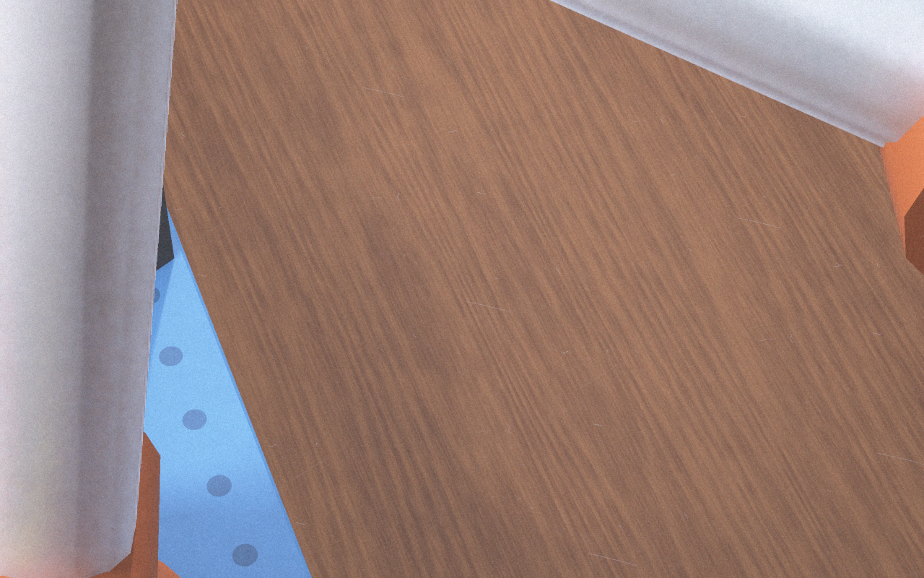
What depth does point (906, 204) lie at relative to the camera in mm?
601

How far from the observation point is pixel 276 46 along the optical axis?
210.6cm

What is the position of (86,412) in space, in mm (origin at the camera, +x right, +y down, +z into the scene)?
(-143, 47, 758)

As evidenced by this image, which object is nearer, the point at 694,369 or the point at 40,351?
the point at 40,351

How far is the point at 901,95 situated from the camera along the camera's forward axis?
1.934 feet

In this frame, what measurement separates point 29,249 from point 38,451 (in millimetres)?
131

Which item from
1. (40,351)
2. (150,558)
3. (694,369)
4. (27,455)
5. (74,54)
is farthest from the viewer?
(694,369)

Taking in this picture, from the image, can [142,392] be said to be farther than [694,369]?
No

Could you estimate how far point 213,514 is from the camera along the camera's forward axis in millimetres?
1088

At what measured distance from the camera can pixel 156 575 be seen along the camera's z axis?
91.6 cm

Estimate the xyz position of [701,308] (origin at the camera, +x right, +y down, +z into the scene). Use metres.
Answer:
(0.232, 0.019, 1.922)

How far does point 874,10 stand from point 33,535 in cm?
43.2

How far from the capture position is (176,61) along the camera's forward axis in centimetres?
208.9

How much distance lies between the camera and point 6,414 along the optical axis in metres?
0.76

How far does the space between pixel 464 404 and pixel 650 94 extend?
434 mm

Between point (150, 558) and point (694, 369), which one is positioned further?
point (694, 369)

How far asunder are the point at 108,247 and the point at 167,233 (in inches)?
19.20

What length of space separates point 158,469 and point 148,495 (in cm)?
2.5

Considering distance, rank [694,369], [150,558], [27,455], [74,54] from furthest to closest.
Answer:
[694,369]
[150,558]
[27,455]
[74,54]

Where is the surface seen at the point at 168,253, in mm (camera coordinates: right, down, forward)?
(-174, -21, 1180)

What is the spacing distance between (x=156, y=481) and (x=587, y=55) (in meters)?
1.25

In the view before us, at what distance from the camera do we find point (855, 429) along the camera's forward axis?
6.057 ft

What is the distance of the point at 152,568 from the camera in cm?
91.2
